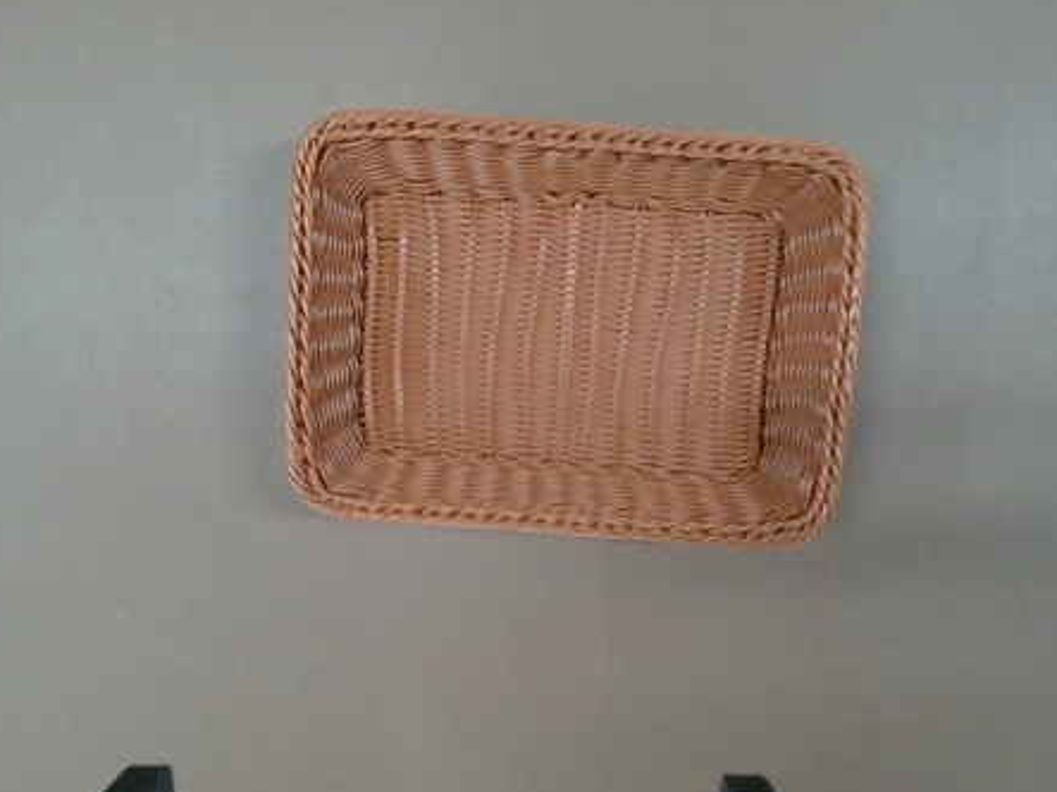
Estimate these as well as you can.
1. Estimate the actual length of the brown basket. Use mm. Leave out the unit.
342
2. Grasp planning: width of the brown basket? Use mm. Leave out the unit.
241
